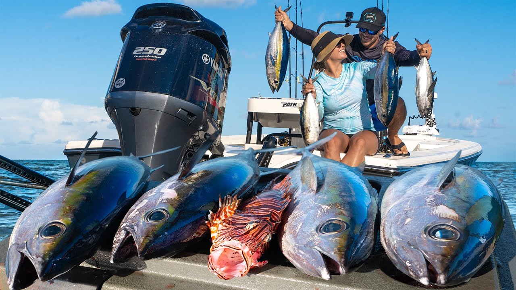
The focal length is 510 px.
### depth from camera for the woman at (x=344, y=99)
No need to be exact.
~12 feet

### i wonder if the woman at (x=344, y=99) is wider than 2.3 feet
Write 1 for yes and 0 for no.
0

